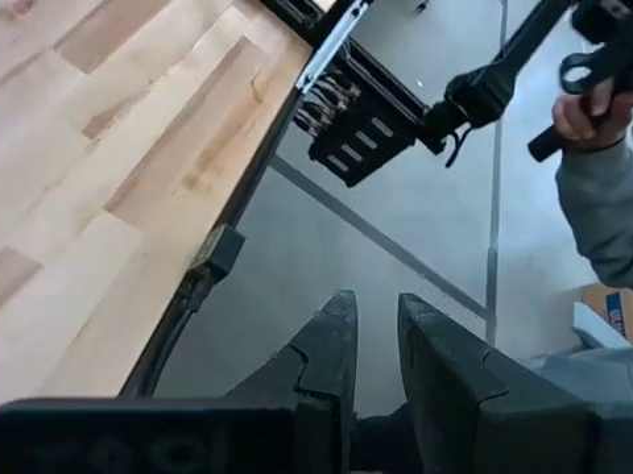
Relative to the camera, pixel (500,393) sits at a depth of 5.8 centimetres.
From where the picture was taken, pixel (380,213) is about 195.1 centimetres away.
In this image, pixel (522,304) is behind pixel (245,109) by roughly 181.9 centimetres.
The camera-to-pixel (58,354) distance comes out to 34.1 centimetres.
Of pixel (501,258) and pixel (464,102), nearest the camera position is pixel (464,102).
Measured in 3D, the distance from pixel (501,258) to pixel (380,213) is 95.2 centimetres.
